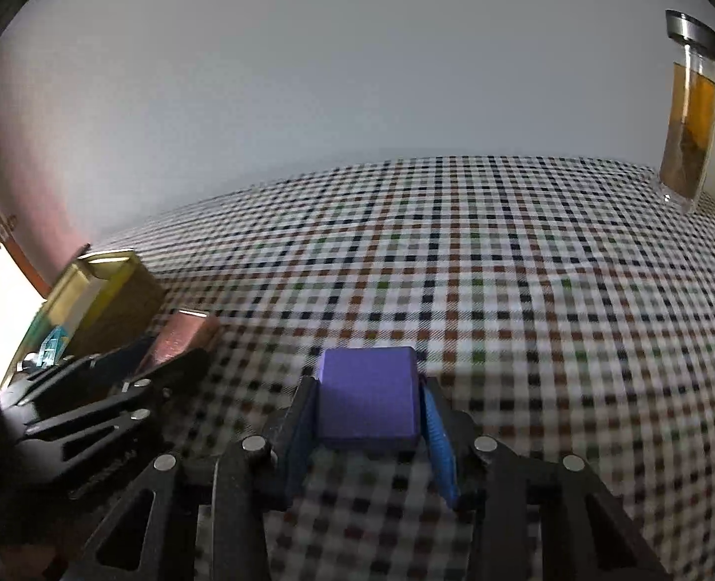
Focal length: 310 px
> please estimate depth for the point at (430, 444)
0.091 m
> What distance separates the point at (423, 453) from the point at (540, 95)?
0.330 m
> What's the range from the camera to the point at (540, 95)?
0.221 m
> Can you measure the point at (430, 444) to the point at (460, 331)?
0.065 m
